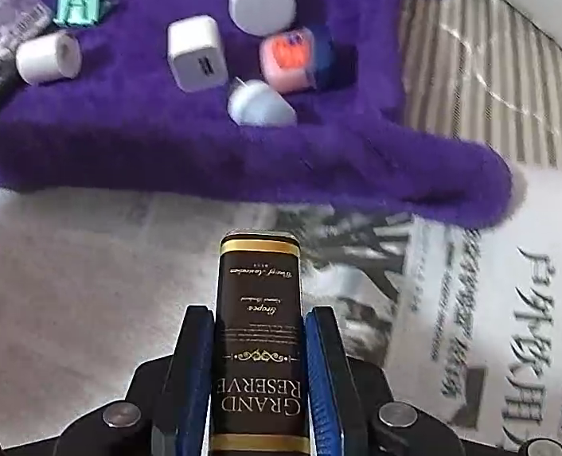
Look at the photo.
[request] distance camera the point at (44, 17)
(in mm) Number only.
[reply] 308
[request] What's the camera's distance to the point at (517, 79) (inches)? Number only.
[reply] 9
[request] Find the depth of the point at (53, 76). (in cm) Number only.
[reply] 27
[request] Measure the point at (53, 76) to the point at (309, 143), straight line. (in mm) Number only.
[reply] 186
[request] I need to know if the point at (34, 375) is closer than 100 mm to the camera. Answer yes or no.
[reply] No
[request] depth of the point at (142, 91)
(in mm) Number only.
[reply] 255
